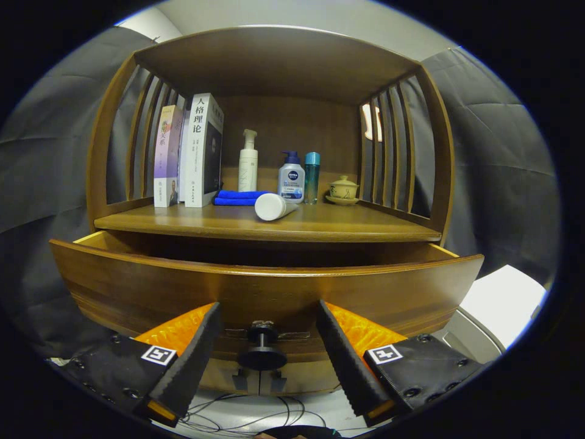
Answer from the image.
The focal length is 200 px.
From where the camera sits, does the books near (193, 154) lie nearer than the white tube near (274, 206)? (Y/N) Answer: N
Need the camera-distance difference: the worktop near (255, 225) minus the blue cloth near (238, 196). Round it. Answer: -6 inches
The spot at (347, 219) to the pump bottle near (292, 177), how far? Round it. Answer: 7 inches
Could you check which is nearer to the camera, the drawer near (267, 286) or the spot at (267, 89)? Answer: the drawer near (267, 286)
